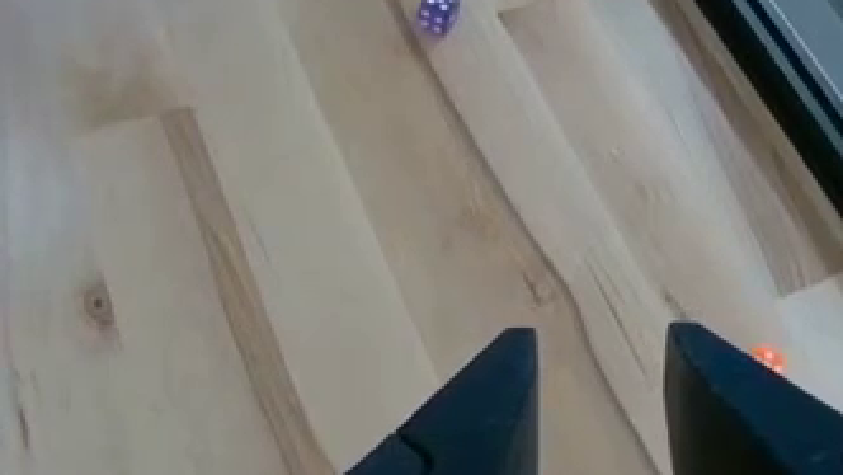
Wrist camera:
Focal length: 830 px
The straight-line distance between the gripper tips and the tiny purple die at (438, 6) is 0.259 metres.
